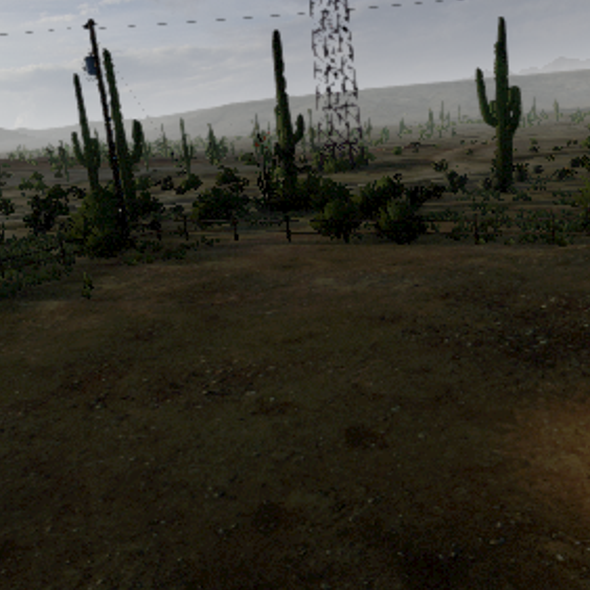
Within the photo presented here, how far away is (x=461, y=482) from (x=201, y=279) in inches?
549

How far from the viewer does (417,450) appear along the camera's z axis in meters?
7.91

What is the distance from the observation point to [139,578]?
6.13 metres

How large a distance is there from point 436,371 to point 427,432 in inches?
81.8

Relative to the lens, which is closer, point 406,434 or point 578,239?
point 406,434

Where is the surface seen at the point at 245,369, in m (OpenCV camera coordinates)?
(-0.82, 1.26, 11.33)

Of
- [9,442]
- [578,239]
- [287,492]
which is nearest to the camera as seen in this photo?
[287,492]

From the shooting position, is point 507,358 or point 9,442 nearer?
point 9,442

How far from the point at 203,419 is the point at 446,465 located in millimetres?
3635

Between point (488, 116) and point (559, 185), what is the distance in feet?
24.0

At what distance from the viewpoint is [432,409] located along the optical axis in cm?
901

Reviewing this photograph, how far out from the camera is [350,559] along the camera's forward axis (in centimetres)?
603

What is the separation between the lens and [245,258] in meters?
23.3

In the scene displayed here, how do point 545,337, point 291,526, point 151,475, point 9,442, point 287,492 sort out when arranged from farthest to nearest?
point 545,337 → point 9,442 → point 151,475 → point 287,492 → point 291,526

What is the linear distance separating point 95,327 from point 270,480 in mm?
8994

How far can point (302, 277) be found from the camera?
1892 centimetres

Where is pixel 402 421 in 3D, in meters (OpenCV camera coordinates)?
(1.41, 1.66, 8.71)

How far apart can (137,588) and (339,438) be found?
128 inches

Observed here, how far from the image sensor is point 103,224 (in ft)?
89.0

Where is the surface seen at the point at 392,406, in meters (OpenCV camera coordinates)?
(1.35, 1.55, 9.19)

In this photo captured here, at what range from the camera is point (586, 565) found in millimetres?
5640

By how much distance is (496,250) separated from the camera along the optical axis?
20.6m

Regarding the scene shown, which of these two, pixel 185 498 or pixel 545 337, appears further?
pixel 545 337
